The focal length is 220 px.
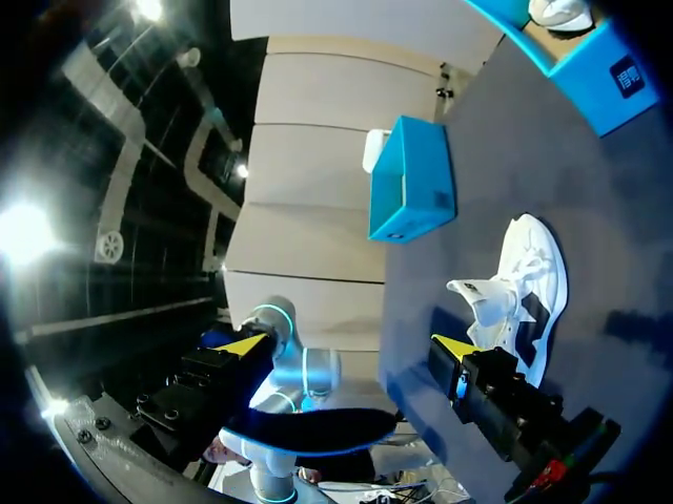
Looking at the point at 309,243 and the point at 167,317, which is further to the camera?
the point at 167,317

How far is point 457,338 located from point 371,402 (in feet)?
6.511

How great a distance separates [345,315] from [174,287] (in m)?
4.819

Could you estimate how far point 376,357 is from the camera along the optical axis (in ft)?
6.742

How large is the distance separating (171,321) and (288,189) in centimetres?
488.8

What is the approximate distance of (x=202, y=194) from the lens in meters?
4.582

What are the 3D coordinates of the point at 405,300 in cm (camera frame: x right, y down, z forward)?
(19.9, 15.6, 78.7)

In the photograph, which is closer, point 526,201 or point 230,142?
point 526,201

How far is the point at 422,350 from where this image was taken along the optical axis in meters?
0.605

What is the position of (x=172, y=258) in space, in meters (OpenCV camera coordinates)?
(-4.225, 0.009, 4.010)

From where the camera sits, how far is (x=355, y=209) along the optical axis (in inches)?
82.40

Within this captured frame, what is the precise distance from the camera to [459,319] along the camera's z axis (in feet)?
1.488

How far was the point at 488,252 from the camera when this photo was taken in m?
0.379

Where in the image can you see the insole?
(310,428)

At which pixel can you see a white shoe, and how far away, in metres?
[523,297], 0.213 metres

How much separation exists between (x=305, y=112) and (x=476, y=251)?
2.029 metres

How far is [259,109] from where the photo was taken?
1669 mm

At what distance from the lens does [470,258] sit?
1.437 ft

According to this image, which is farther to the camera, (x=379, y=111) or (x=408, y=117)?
(x=379, y=111)
